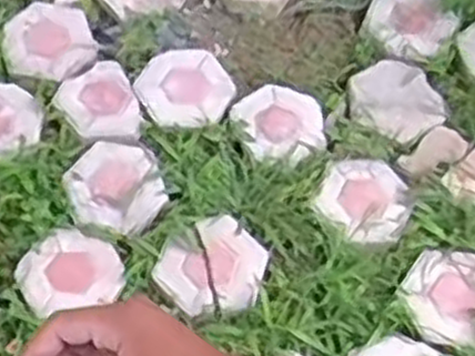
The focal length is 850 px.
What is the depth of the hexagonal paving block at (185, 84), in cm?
180.4
